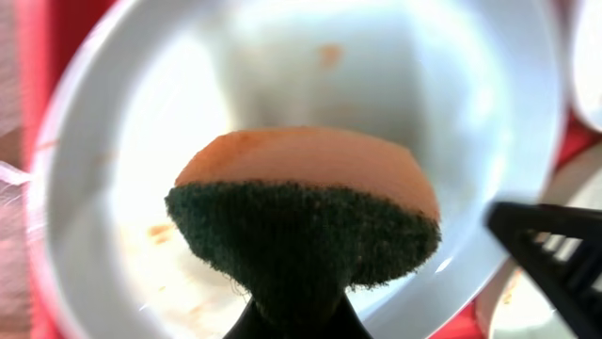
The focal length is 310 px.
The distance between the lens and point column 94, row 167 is 83 mm.
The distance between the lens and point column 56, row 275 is 82 mm.
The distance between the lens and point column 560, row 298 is 126 mm.
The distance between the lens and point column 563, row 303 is 125 mm.
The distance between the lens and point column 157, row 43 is 78 mm.
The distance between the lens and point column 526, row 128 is 131 mm.
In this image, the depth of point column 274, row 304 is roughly 65 mm.
